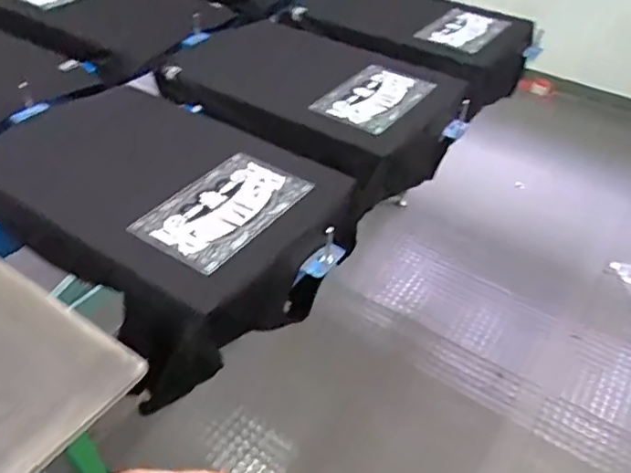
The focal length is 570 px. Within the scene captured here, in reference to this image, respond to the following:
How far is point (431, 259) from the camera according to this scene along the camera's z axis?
2.01 meters

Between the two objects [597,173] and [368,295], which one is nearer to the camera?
[368,295]

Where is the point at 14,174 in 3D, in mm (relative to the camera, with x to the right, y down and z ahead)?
(-484, -99, 898)

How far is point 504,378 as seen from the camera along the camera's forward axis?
171.5 cm

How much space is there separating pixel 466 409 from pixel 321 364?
0.47m

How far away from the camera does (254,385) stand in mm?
1971

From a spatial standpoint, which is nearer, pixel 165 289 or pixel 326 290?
pixel 165 289

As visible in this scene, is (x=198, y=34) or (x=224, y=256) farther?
(x=198, y=34)

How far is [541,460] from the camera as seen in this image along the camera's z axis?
5.421ft

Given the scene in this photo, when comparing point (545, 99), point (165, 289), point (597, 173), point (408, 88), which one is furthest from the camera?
point (545, 99)

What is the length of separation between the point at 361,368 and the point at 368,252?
0.40 meters

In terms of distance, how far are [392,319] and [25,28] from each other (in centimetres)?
132.9

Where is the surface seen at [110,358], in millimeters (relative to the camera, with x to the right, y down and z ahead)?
(-258, 154, 710)

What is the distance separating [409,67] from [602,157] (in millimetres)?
1288

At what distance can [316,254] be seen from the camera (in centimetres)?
87.4

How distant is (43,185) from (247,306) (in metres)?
0.38

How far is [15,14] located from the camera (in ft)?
4.56

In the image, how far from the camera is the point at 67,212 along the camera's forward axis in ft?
2.88

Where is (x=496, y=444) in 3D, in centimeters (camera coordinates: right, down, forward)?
(52.6, 60.6, 169.2)

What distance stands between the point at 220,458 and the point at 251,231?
0.79 meters

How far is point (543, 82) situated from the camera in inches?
95.70

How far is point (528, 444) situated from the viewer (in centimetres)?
165.8

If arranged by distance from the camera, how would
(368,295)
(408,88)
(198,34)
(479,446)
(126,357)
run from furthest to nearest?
(368,295)
(479,446)
(198,34)
(408,88)
(126,357)
